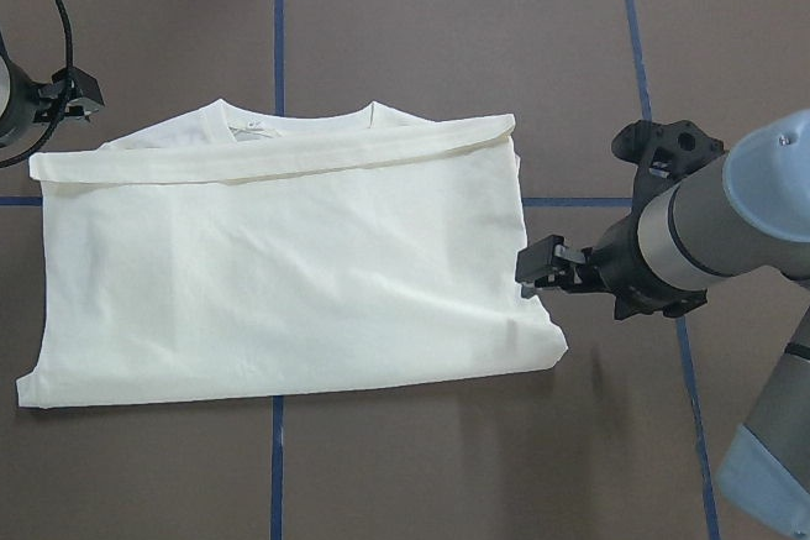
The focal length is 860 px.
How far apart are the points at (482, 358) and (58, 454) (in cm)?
40.6
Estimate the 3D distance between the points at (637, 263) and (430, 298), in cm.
23.4
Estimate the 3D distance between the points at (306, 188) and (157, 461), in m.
0.315
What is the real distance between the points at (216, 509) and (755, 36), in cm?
79.1
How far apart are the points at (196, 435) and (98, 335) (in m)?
0.134
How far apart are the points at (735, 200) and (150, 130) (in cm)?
59.6
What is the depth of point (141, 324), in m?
0.830
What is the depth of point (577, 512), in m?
0.790
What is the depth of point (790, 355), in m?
0.555
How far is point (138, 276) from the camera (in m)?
0.852
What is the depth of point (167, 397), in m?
0.814
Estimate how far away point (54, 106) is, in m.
0.710
